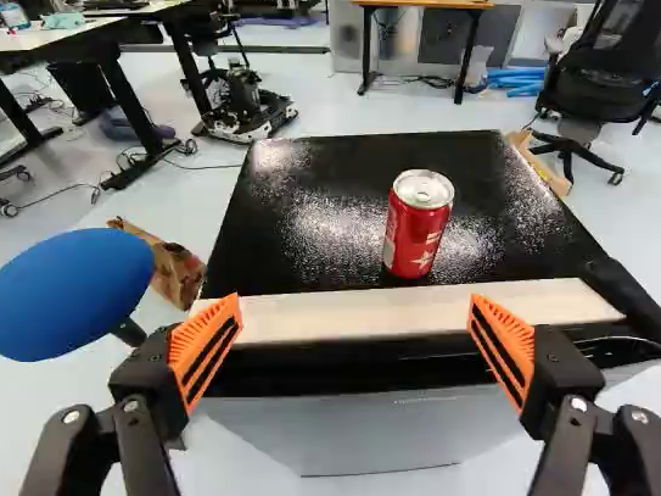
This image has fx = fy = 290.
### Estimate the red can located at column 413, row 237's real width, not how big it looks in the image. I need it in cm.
5.3

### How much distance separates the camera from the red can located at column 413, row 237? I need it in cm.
26.6

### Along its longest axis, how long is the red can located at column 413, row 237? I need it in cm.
11.2

